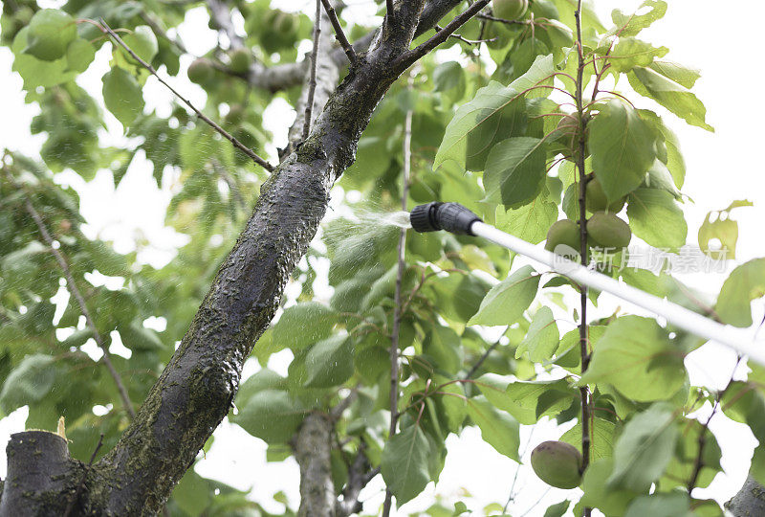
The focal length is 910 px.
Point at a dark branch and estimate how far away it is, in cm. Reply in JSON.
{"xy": [188, 103], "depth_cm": 83.8}
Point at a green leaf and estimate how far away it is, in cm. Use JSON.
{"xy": [490, 114], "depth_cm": 69.7}
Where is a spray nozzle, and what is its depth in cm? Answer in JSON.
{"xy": [443, 218], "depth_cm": 72.2}
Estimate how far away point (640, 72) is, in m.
0.670
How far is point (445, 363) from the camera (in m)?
0.975
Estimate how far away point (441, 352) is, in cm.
98.1
